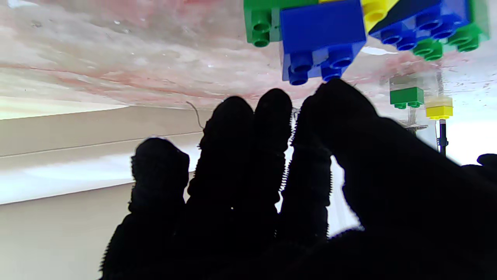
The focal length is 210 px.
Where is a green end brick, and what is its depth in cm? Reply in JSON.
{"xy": [266, 27], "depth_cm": 9.9}
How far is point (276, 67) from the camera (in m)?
0.215
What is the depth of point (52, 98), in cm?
33.1
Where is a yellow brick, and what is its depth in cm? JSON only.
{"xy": [440, 112], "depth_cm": 40.4}
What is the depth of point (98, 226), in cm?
35.0
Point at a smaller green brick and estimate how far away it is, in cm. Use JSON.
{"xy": [406, 97], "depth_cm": 29.5}
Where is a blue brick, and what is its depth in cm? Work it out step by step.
Location: (323, 33)
Endpoints: (282, 48), (366, 35)
Span in the image = √((366 − 282)² + (48 − 35)²) = 85 px
Physical span ≈ 3.2 cm
Distance from the camera = focal length × physical span / span in the image = 210 × 3.2 / 85 = 7.9 cm
